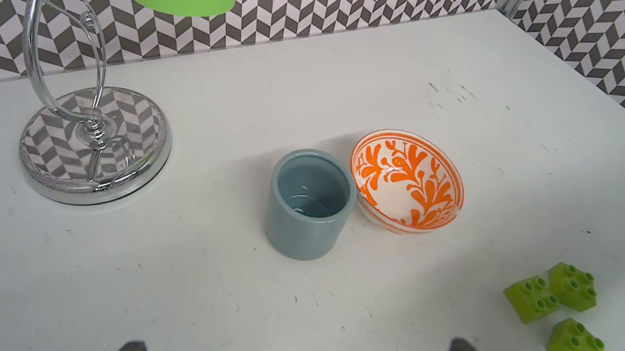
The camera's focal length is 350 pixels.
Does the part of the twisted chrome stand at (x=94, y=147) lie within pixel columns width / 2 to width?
No.

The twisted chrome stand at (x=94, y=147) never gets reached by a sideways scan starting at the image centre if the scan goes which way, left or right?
Right.

